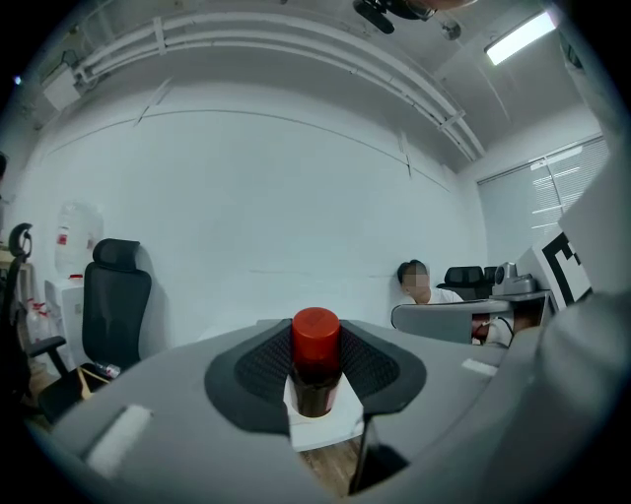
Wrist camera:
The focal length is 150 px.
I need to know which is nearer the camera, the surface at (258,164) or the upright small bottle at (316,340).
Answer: The upright small bottle at (316,340).
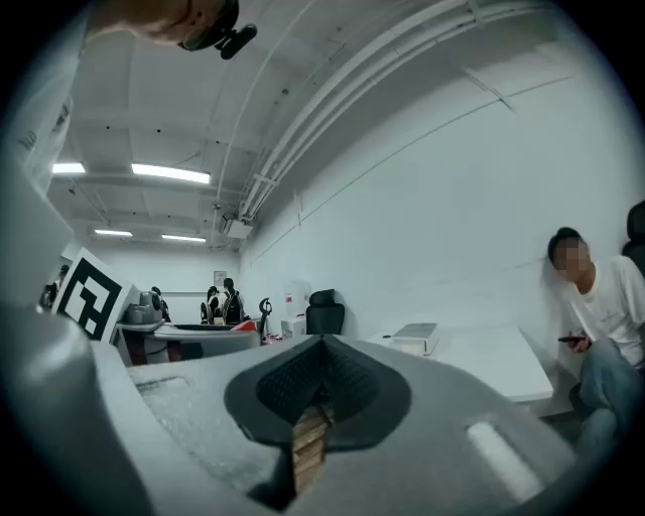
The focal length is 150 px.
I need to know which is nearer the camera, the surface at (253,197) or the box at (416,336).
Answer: The box at (416,336).
